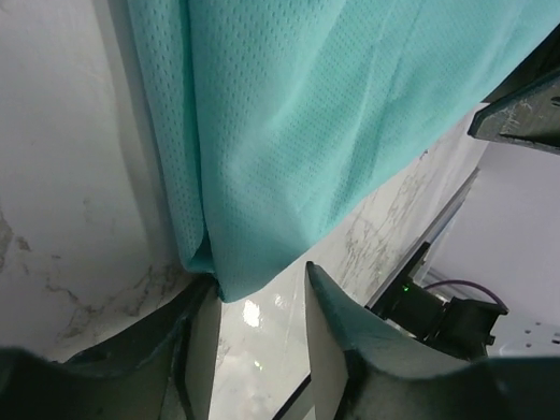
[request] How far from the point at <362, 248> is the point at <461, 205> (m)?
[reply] ~0.531 m
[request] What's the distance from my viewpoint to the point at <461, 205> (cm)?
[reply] ~78.1 cm
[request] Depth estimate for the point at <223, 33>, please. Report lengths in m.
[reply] ~0.081 m
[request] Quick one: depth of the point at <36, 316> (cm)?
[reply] ~9.2 cm
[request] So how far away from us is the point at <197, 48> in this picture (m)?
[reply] ~0.082 m
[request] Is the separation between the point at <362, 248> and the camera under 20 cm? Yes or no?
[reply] No
